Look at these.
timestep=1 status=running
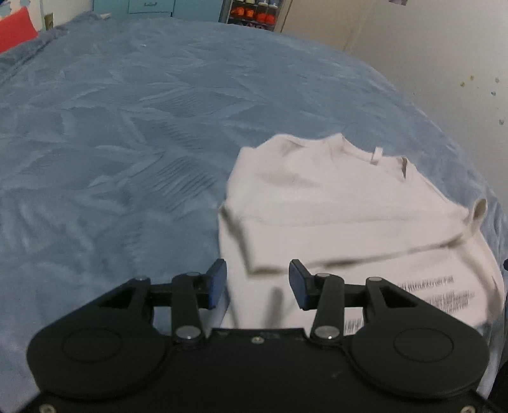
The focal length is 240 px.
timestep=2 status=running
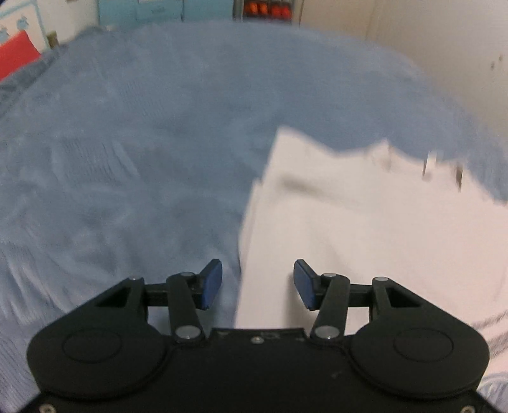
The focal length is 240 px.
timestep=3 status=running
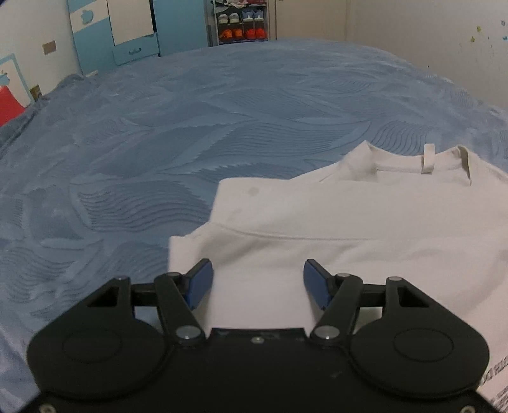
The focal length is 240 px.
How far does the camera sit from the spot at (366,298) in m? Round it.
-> 0.1 m.
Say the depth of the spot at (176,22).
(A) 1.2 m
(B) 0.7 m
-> (A)
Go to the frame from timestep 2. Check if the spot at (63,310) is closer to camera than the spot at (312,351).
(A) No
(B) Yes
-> (A)
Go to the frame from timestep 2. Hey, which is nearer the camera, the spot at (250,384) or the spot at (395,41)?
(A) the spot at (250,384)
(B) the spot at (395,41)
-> (A)
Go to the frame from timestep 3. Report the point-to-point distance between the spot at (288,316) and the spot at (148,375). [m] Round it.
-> 0.1 m.
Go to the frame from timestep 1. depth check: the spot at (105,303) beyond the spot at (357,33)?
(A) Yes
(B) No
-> (B)
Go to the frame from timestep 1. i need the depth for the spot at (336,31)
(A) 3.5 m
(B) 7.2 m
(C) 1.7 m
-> (C)
